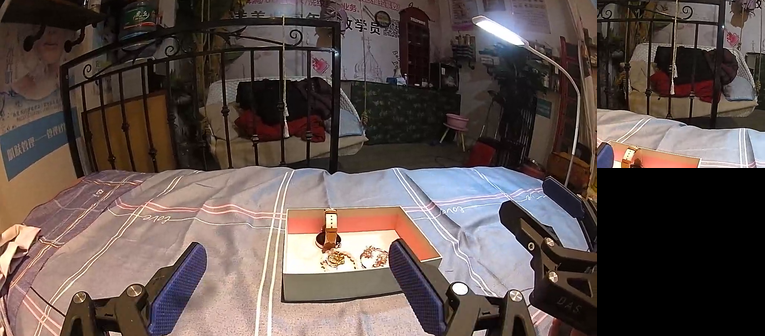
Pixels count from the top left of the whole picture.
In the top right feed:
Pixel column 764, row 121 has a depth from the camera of 198 centimetres.
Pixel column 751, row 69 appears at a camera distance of 237 centimetres.
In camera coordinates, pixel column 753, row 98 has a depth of 151 centimetres.
